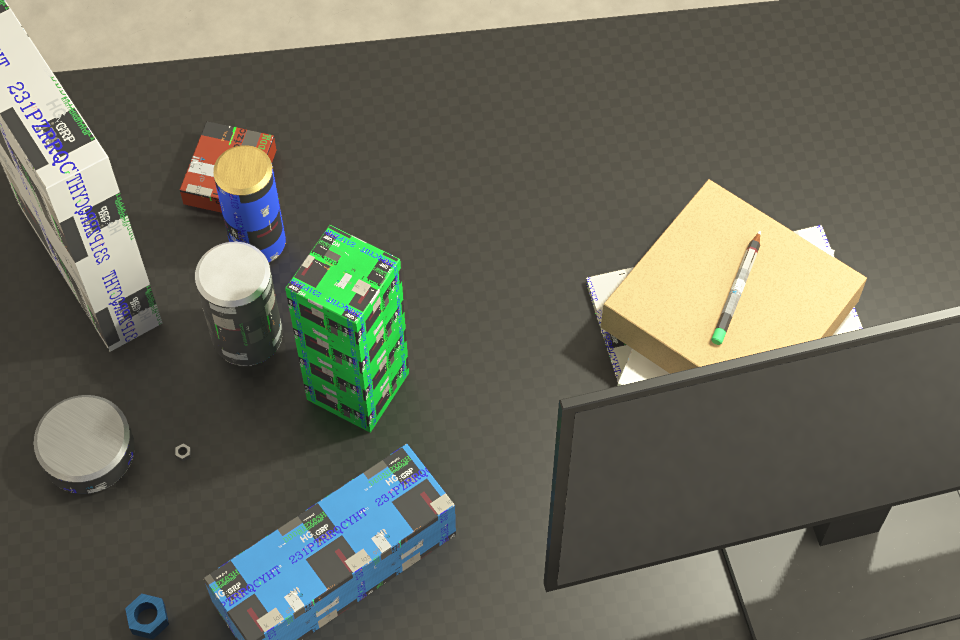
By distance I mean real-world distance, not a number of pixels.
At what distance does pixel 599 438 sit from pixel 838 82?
74.1 centimetres

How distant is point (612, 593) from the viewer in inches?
62.84

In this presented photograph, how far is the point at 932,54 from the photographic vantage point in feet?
6.125

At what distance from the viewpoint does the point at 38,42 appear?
2.974 metres

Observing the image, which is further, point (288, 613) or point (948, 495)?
point (948, 495)

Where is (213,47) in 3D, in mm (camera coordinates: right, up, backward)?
(-431, 441, -2969)

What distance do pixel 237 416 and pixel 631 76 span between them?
0.533 m

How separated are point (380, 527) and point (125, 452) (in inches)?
9.83

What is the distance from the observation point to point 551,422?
5.490ft

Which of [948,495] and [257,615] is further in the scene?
[948,495]

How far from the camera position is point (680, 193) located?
5.869ft

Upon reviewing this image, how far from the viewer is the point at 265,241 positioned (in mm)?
1714

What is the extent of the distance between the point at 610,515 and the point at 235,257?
0.441m

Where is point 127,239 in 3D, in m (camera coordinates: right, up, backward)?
(-0.303, 0.069, -1.579)

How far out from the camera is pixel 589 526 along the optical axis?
1.387 meters

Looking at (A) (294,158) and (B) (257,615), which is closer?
(B) (257,615)

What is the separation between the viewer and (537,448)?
1.661 metres
